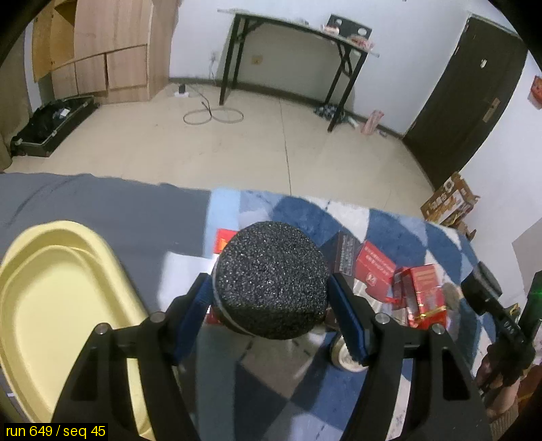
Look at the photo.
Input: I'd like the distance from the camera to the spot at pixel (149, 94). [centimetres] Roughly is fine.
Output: 118
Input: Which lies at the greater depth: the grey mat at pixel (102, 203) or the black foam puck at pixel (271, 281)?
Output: grey mat
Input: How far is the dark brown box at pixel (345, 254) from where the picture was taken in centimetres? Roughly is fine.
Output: 18
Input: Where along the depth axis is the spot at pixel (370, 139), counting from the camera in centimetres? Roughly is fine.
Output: 172
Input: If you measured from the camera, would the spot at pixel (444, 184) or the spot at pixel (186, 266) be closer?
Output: spot at pixel (186, 266)
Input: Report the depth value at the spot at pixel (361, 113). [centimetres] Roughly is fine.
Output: 186
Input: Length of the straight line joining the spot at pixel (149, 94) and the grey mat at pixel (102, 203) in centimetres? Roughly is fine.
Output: 154
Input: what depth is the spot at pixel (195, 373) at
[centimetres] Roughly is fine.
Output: 15
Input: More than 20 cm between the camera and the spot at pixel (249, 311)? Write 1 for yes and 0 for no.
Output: 0
